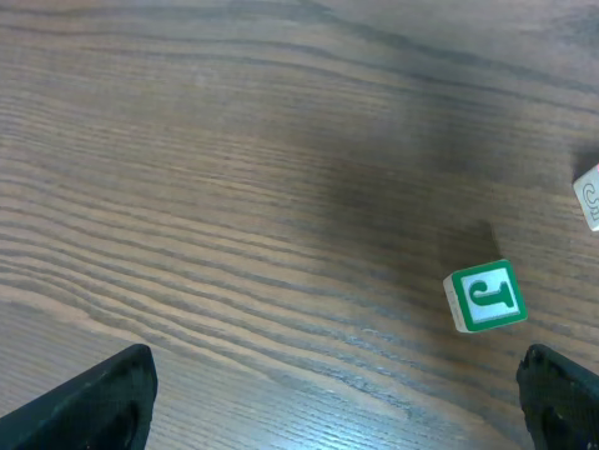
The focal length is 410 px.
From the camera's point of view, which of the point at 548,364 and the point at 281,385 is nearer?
the point at 548,364

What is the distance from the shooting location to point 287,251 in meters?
0.247

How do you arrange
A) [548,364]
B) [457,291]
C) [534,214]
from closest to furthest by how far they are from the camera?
[548,364], [457,291], [534,214]

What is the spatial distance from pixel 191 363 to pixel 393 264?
0.132m

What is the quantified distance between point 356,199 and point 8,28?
0.313 meters

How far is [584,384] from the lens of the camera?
0.067 metres

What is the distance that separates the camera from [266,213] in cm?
25.5

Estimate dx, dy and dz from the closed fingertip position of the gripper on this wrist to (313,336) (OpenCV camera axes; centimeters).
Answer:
(0.2, 3.0, 13.7)

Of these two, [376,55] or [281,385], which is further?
[376,55]

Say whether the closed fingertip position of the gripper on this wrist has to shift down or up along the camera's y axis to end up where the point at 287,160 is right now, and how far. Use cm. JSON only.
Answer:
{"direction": "up", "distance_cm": 7.5}

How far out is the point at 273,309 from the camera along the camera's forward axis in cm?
24.1

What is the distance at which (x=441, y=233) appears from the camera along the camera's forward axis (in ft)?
0.754

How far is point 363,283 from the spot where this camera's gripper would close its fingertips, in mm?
141

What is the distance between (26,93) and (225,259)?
0.208 m

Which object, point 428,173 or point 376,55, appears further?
point 376,55

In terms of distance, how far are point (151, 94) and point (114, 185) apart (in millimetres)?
70

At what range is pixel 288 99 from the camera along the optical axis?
0.888 feet

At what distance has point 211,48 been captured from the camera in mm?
293

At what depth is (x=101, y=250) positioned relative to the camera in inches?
10.77

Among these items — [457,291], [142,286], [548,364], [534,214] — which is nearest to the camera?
[548,364]

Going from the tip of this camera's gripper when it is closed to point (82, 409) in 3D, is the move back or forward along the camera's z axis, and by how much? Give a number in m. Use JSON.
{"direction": "back", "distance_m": 0.019}

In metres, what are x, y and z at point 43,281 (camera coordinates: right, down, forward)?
(-0.166, 0.037, 0.277)

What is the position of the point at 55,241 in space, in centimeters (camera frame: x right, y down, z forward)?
(-16.2, 1.1, 28.2)

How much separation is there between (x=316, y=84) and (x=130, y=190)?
0.142 metres

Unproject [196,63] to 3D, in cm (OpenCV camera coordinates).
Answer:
(-7.2, -11.4, 29.3)

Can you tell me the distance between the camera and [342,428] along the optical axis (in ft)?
0.714

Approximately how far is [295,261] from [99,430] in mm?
167
